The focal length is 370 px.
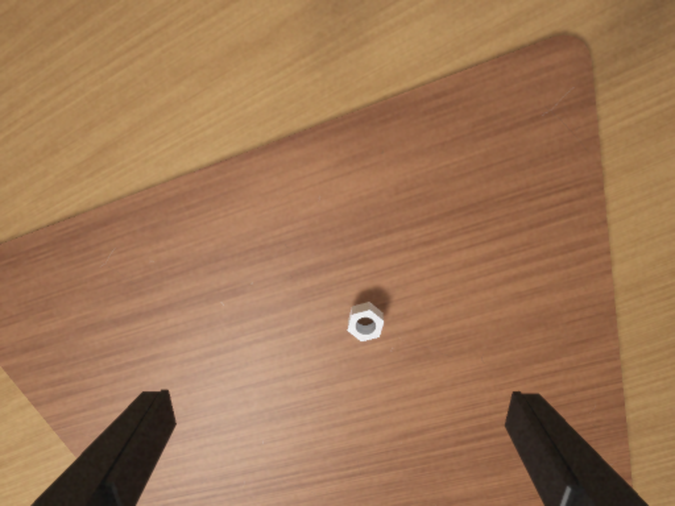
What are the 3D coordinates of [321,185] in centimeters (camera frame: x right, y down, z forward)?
(-0.7, -3.0, 16.5)

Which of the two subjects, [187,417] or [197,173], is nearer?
[197,173]

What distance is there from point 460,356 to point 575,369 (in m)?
0.061

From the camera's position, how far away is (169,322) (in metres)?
0.195

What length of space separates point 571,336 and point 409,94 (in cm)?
14.5

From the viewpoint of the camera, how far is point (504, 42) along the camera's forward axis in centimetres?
14.3

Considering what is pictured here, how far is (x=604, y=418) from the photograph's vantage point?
0.207 m

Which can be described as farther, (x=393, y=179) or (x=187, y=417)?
(x=187, y=417)

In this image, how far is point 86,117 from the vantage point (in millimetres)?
160

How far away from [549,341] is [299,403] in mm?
138

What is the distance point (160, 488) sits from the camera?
244 millimetres

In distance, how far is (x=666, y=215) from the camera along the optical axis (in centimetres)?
16.5

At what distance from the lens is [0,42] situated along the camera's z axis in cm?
15.0

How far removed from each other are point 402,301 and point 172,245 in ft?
0.381

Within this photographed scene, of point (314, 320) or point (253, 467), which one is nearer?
point (314, 320)

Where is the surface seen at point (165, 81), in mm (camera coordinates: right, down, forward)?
(-71, -71, 153)

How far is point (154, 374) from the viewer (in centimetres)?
20.9
